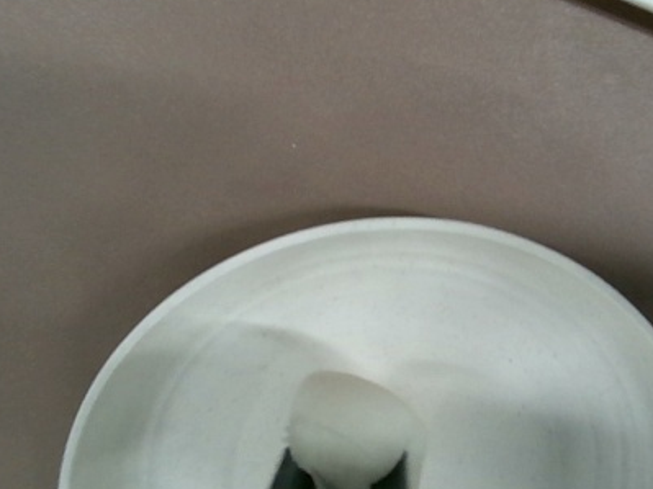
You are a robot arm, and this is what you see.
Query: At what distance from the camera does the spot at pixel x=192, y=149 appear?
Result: 18.7 cm
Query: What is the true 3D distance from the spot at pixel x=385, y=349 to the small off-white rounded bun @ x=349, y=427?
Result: 3.6 cm
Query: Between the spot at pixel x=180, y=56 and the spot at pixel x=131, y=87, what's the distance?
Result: 1.6 cm
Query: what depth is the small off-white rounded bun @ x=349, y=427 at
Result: 15.8 cm
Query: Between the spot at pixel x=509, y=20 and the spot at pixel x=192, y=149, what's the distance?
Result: 9.7 cm
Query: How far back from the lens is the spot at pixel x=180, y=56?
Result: 18.1 cm
